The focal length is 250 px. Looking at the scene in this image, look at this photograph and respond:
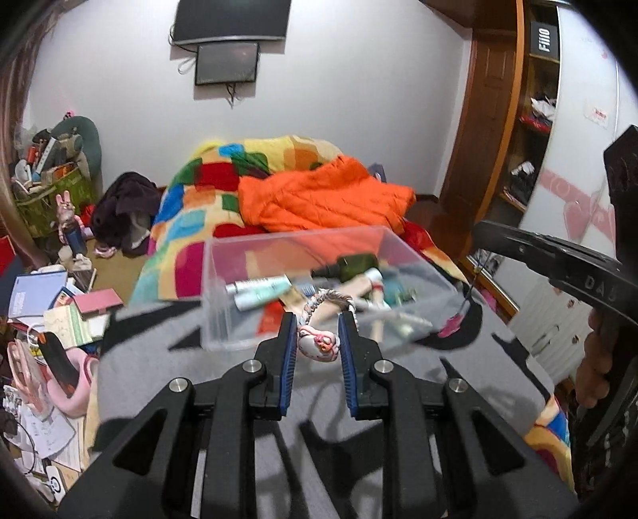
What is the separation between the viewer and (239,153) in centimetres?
82.4

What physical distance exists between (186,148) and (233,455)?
1.80m

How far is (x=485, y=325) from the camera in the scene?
0.30m

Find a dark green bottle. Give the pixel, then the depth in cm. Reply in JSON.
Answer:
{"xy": [350, 266], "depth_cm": 33.2}

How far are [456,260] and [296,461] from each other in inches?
68.14

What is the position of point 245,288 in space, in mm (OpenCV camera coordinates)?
(-94, 38, 301)

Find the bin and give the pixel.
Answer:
(223,319)

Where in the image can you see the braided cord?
(329, 298)

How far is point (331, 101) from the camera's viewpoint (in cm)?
153.5

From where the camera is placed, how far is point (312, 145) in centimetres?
91.6

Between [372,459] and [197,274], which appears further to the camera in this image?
[197,274]

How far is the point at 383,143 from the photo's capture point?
74.37 inches

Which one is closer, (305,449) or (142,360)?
(305,449)

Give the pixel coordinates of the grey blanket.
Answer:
[408,363]

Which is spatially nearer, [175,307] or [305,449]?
[305,449]

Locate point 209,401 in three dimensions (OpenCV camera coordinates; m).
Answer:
(-0.036, 0.046, 0.063)

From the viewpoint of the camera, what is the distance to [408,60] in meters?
1.43

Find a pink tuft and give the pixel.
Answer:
(451, 321)

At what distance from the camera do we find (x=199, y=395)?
0.07m

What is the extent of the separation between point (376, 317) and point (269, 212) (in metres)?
0.47

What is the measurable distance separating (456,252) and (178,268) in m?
1.94

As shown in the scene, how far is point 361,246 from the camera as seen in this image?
1.187 ft
